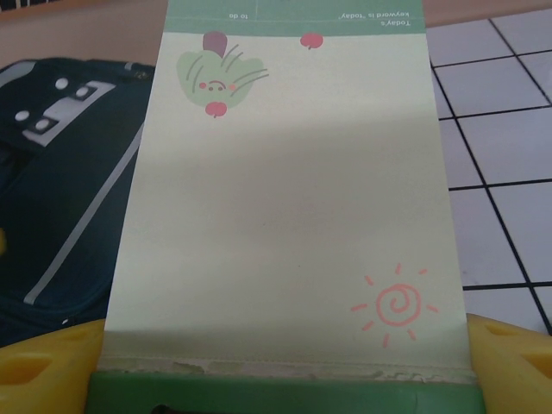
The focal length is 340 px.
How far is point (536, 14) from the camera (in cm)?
46.6
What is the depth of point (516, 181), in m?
0.319
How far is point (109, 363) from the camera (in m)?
0.067
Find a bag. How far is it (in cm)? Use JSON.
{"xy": [60, 216], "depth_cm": 28.5}
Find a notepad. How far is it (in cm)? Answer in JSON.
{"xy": [285, 198], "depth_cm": 9.1}
